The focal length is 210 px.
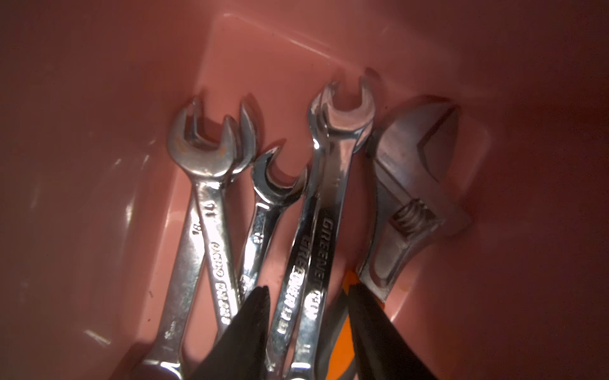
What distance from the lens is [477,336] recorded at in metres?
0.084

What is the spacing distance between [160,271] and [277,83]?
110mm

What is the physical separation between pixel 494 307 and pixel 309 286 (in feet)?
0.241

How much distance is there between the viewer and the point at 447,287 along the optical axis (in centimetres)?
10.0

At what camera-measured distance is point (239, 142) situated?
95 mm

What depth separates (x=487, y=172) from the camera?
98 millimetres

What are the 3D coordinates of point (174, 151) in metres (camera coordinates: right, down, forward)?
(-0.055, -0.013, 0.090)

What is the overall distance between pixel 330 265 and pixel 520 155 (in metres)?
0.091

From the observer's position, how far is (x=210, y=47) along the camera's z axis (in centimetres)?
9.1

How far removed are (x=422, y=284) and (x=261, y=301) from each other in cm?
8.4

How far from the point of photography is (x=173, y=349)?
0.401 ft

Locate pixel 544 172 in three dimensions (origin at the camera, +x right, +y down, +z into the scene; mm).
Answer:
(90, -4, 79)

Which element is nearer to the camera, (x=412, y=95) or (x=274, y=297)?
(x=412, y=95)

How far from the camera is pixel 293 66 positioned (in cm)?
9.4

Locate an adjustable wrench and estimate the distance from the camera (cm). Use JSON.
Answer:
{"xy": [411, 184], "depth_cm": 9.4}

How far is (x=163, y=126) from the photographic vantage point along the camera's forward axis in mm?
86

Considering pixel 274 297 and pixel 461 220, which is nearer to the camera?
pixel 461 220
